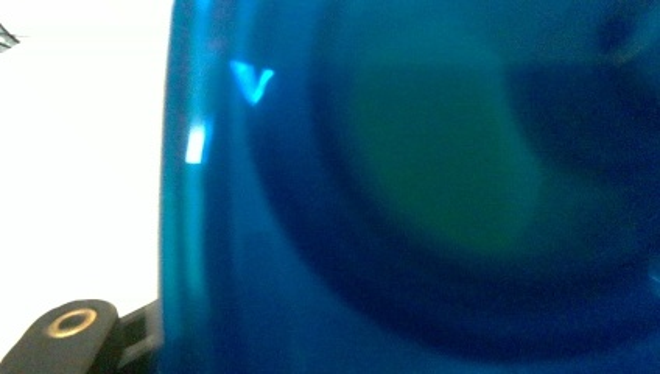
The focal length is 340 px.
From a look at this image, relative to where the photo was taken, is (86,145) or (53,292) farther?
(86,145)

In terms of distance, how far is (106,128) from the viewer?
0.24 m

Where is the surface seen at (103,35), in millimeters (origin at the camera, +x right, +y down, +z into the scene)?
(-179, -120, 265)

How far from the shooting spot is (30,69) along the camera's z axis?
25.9 centimetres

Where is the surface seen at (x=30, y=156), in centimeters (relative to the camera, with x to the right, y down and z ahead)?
(-21.2, -2.2, 23.7)

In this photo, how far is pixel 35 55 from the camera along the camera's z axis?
0.26m

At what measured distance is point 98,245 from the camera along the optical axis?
0.706 feet

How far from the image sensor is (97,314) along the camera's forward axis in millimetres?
59

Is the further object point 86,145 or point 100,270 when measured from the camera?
point 86,145

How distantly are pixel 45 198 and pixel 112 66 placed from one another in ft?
0.35

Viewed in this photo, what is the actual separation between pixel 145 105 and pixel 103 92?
37 mm

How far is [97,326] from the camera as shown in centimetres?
5.7

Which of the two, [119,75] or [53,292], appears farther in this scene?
[119,75]

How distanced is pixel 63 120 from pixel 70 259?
0.339 ft

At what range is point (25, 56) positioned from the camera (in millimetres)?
262

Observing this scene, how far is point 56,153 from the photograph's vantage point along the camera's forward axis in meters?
0.24

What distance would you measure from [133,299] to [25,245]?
3.34 inches
